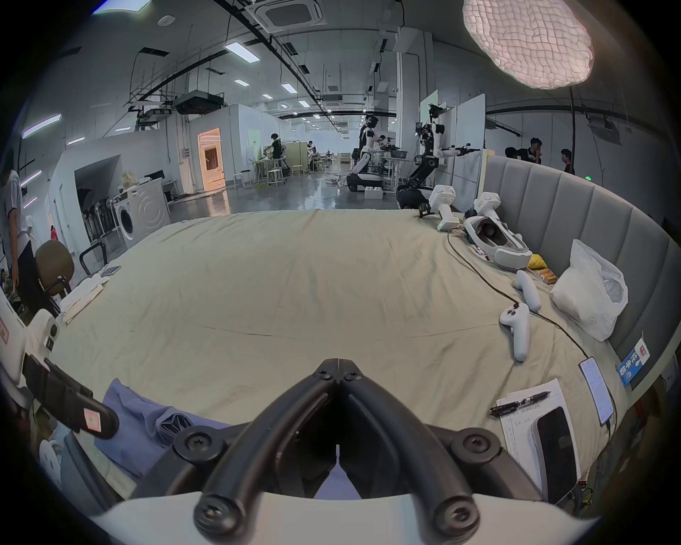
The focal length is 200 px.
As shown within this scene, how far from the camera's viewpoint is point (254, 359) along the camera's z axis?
27.2 centimetres

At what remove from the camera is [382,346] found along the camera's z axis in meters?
0.297

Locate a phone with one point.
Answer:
(597, 391)

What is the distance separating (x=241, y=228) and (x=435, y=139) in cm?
231.8

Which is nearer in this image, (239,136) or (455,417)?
(455,417)

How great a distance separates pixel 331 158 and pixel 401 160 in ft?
10.395

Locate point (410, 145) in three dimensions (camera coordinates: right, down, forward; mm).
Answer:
(1865, -3388, 4473)

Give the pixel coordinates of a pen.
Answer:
(519, 403)

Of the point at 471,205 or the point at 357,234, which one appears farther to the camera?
the point at 471,205

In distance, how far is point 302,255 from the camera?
1.790 feet

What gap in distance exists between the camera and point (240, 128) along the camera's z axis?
15.800 feet

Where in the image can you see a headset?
[494, 240]

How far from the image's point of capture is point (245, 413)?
0.199 m

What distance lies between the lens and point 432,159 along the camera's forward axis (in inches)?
82.31

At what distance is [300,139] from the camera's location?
5556 millimetres

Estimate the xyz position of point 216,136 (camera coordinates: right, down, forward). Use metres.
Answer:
(-4.220, -4.623, 4.955)

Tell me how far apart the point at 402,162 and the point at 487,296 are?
12.979ft

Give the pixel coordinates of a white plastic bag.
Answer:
(589, 294)

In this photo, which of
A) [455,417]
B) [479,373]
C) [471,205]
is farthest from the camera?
[471,205]

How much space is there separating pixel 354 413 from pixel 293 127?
24.470 feet

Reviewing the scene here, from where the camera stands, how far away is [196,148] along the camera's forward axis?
16.058 feet

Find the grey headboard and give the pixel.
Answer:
(574, 221)
